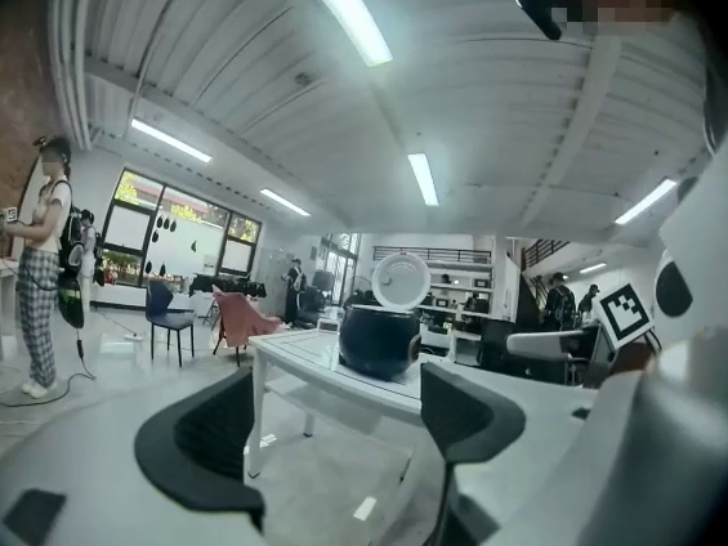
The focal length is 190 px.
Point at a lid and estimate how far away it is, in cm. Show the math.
Position in the image: (401, 281)
Endpoints: (373, 282), (429, 282)
Apparent span = 429 − 373 = 56 px
Physical span ≈ 25.7 cm
Distance from the camera = focal length × physical span / apparent span = 190 × 25.7 / 56 = 87.2 cm
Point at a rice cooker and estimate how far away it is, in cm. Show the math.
Position in the image: (378, 336)
Endpoints: (348, 309), (418, 320)
Apparent span = √((418 − 348)² + (320 − 309)²) = 71 px
Physical span ≈ 23.8 cm
Distance from the camera = focal length × physical span / apparent span = 190 × 23.8 / 71 = 63.7 cm
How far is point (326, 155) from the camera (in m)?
2.501
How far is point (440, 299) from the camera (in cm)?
338.9
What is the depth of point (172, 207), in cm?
317.1
